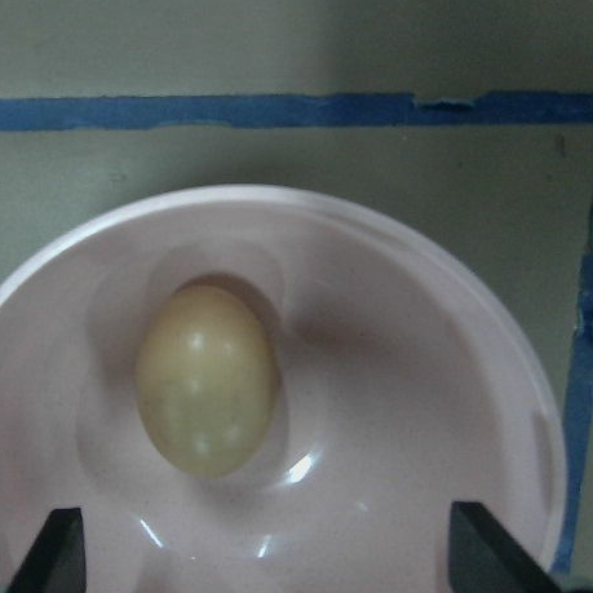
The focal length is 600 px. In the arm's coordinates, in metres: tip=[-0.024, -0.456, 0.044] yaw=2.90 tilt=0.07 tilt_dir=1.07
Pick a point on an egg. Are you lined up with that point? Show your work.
Egg: at (207, 381)
Going straight down, the gripper lands at: (255, 454)
Gap right in the picture ≈ -0.015 m
Gap up in the picture ≈ 0.034 m
Picture right, in the arm's axes = (cos(yaw), sin(yaw)) = (cos(2.90), sin(2.90)) = (-0.971, 0.239)
Picture up, in the arm's axes = (-sin(yaw), cos(yaw)) = (-0.239, -0.971)
Move = gap right * picture right + gap up * picture up = -0.015 * (-0.971, 0.239) + 0.034 * (-0.239, -0.971) = (0.006, -0.037) m
Target = tip + move = (-0.024, -0.456) + (0.006, -0.037) = (-0.018, -0.493) m
Length of the move = sqrt(0.006^2 + (-0.037)^2) = 0.037 m
Lined up (within 0.02 m)? 0.037 >= 0.02, so no
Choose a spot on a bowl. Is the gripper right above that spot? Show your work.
Bowl: at (416, 407)
Going straight down, the gripper lands at: (255, 454)
Gap right in the picture ≈ 0.047 m
Gap up in the picture ≈ 0.023 m
Picture right, in the arm's axes = (cos(yaw), sin(yaw)) = (cos(2.90), sin(2.90)) = (-0.971, 0.239)
Picture up, in the arm's axes = (-sin(yaw), cos(yaw)) = (-0.239, -0.971)
Move = gap right * picture right + gap up * picture up = 0.047 * (-0.971, 0.239) + 0.023 * (-0.239, -0.971) = (-0.051, -0.011) m
Target = tip + move = (-0.024, -0.456) + (-0.051, -0.011) = (-0.075, -0.467) m
Length of the move = sqrt((-0.051)^2 + (-0.011)^2) = 0.052 m
Lined up (within 0.02 m)? 0.052 >= 0.02, so no
